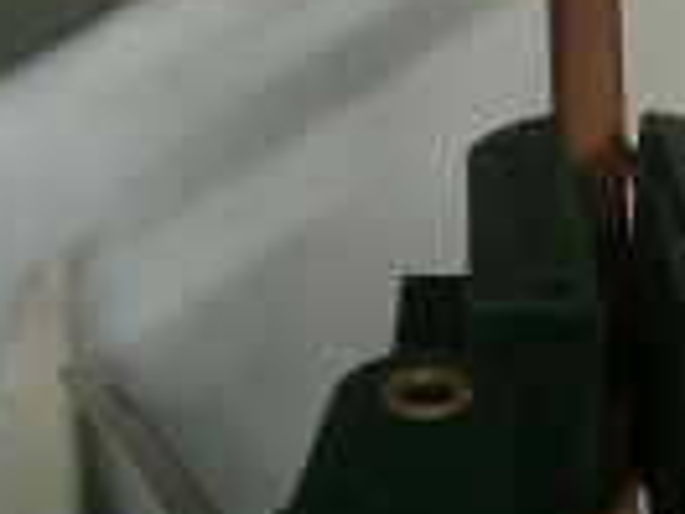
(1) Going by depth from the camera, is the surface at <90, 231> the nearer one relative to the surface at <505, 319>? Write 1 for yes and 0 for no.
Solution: 0
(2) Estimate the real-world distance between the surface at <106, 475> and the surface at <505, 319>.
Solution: 0.098 meters.
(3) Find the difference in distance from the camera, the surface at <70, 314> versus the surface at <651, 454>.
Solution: 0.077 meters.
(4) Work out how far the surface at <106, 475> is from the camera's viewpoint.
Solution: 0.163 meters.
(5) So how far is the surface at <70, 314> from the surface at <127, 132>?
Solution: 0.031 meters.
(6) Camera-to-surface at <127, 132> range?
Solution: 0.180 meters.
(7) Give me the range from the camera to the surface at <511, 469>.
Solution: 0.067 meters.
